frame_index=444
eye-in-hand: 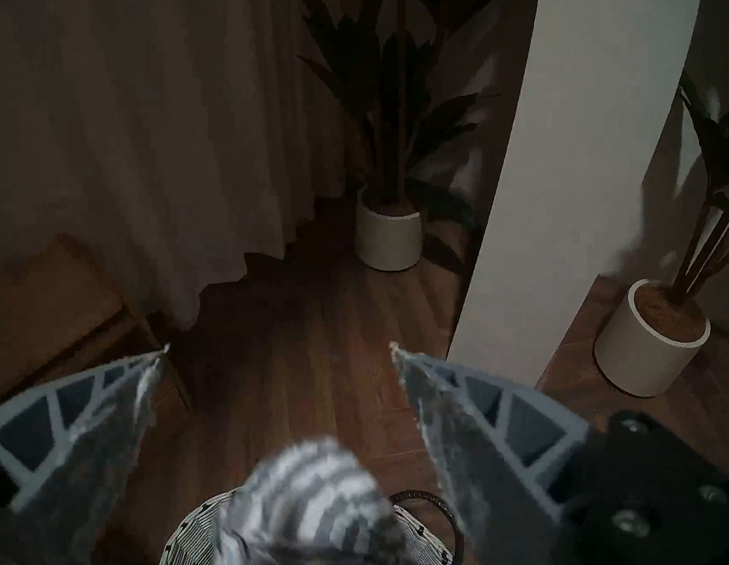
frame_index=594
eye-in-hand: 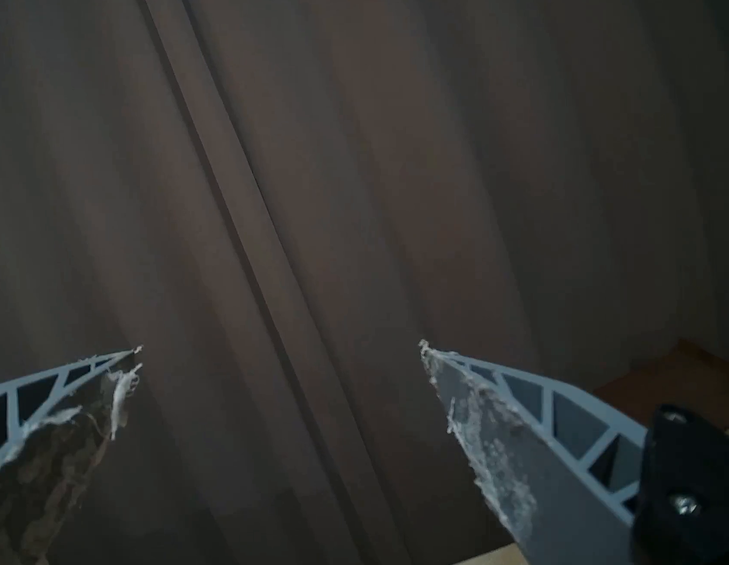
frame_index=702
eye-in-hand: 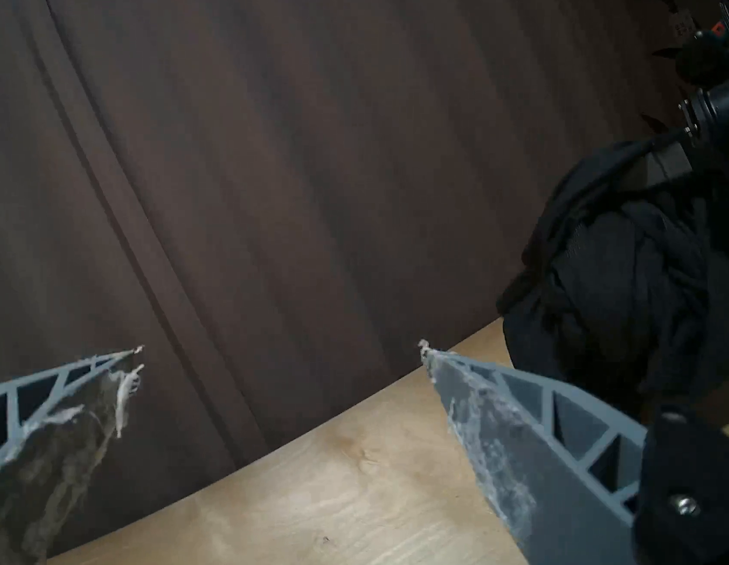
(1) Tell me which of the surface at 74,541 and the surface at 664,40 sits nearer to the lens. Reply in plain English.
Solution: Should be the surface at 74,541.
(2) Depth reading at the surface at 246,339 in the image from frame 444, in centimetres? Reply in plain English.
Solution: Approximately 116.7 cm.
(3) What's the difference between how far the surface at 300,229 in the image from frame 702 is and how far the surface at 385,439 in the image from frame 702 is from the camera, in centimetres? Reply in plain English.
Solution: 54.4 cm more distance.
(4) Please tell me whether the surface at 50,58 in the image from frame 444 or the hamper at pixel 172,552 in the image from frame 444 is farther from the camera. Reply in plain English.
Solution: the surface at 50,58 in the image from frame 444
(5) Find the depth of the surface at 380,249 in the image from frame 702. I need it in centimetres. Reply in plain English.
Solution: Around 116.1 cm.
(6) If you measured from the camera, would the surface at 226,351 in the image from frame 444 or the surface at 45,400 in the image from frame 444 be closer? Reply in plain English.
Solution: The surface at 45,400 in the image from frame 444, by the look of it.
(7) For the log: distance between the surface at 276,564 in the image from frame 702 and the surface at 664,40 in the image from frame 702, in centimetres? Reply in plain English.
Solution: Close to 195.5 cm.
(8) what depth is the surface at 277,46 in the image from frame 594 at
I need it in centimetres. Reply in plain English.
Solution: 69.3 cm.
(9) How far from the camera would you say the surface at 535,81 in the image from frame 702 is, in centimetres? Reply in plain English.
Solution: 125.9 cm, roughly.
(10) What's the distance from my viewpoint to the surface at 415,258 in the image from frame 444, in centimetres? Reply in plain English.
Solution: Depth: 136.6 cm.
